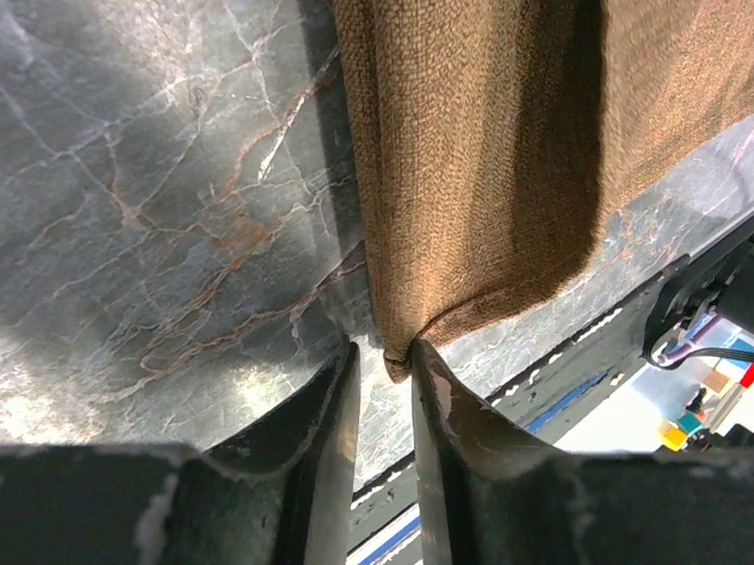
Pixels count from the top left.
**Measure the gap from the fingertips to the cloth @ column 533, row 104. Report lengths in mm. No need to be exact. Reply in plain English.**
Measured at the fingertips, my distance to the cloth @ column 533, row 104 is 79 mm.

